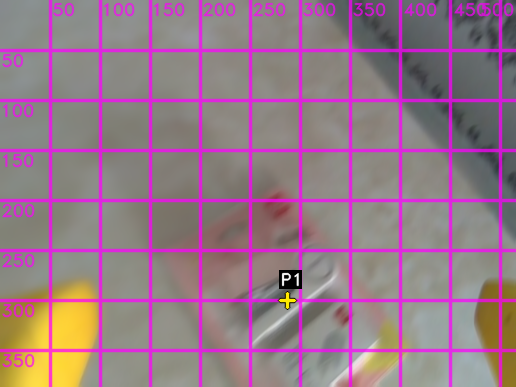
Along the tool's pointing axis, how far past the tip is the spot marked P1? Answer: The forward distance from the fingertips along the tool axis to the spot marked P1 is 3.5 inches.
